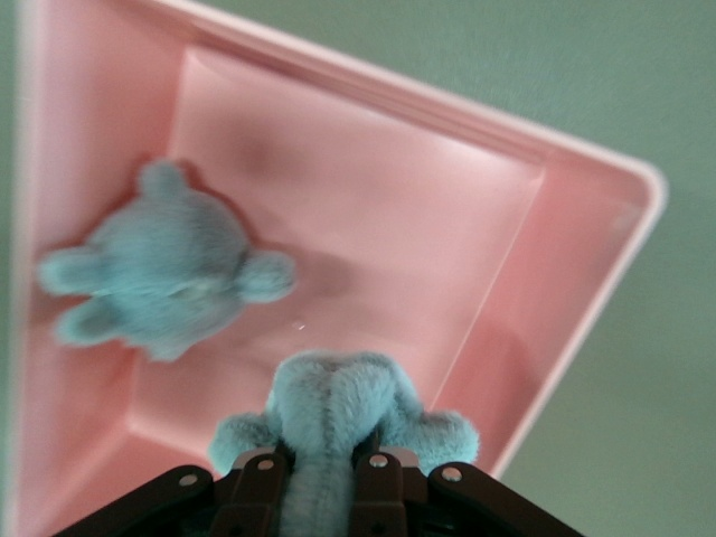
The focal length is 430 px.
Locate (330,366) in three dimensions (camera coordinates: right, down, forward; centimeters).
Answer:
(-1.0, 3.3, 14.7)

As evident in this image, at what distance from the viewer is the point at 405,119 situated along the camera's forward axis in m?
0.243

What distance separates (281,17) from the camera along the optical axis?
233 millimetres

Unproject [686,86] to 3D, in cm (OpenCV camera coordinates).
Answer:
(17.0, -9.6, 22.4)

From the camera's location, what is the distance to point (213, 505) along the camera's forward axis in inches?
4.23

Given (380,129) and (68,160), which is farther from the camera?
(380,129)

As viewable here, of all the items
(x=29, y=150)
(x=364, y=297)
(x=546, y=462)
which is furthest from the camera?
(x=546, y=462)

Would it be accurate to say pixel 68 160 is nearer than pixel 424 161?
Yes

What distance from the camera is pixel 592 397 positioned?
29.2cm

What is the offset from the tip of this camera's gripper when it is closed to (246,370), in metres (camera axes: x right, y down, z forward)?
(-0.072, 0.013, 0.150)

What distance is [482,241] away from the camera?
263mm

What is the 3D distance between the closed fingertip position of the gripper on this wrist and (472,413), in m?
0.111

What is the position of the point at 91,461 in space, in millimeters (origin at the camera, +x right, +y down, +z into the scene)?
(-193, 137, 307)

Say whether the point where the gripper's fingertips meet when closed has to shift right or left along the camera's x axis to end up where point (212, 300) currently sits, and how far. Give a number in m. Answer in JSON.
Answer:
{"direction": "left", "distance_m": 0.068}

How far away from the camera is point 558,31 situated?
222 millimetres

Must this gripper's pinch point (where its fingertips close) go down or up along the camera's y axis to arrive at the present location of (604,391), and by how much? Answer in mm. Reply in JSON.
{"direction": "down", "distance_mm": 22}

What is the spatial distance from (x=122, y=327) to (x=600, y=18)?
11.39 inches

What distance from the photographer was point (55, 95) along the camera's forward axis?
0.176 m

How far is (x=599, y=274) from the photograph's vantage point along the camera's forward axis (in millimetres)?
172

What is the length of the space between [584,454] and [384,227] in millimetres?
220

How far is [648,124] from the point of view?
0.232m

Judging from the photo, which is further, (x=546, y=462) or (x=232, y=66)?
(x=546, y=462)

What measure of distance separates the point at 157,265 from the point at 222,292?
0.036 m

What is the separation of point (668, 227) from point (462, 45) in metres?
0.158

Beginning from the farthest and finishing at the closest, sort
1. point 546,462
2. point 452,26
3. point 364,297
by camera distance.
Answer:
point 546,462 → point 364,297 → point 452,26

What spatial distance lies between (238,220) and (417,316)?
0.131 metres

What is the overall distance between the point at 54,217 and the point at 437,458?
0.196 metres
